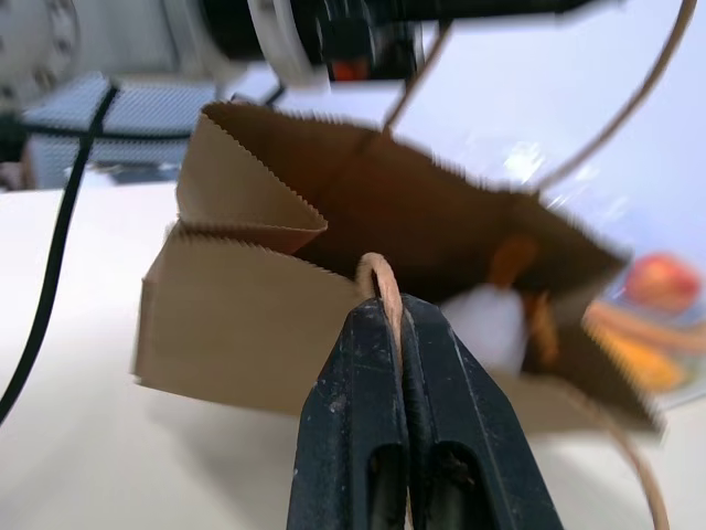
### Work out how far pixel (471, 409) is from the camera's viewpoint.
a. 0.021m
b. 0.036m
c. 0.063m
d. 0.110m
c.

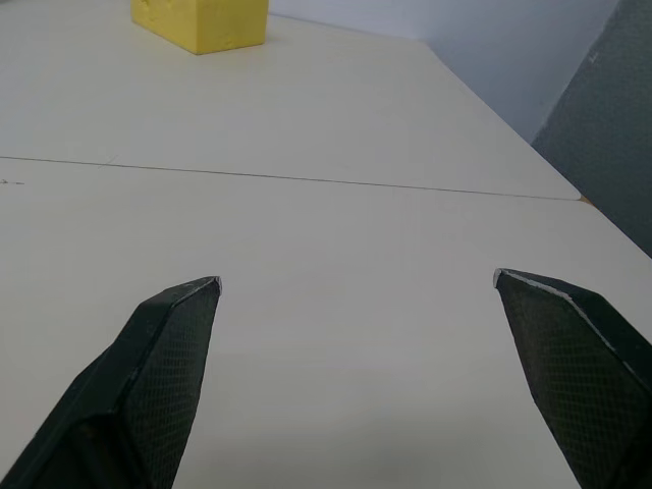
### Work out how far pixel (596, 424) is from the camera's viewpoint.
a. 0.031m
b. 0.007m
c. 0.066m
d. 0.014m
c.

